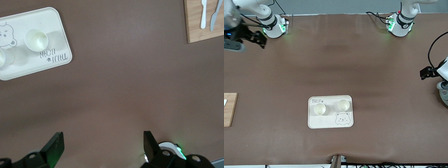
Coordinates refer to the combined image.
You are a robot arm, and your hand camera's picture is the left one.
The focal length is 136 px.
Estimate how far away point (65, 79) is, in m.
0.59
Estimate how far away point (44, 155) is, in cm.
11.2
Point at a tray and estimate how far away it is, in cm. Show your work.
Position in the image: (52, 21)
Edge pixels: (22, 13), (37, 71)
Apparent size = √((37 - 22)² + (71 - 13)²) = 60 px
True size ≈ 22.6 cm
Depth = focal length × true size / apparent size = 136 × 22.6 / 60 = 51.2 cm
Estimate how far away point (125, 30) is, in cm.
57.8
